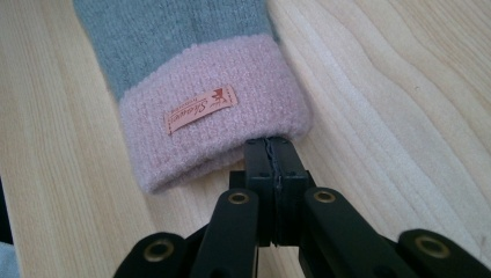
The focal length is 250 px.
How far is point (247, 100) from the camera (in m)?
0.116
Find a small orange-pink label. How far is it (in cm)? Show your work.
Position in the image: (200, 109)
Endpoints: (165, 123), (233, 92)
Size in the image = √((233 - 165)² + (123 - 92)²) = 75 px
Real size ≈ 3.5 cm
Distance = focal length · real size / size in the image = 250 · 3.5 / 75 = 11.7 cm
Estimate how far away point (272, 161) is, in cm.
8.6
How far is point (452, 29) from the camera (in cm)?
13.4
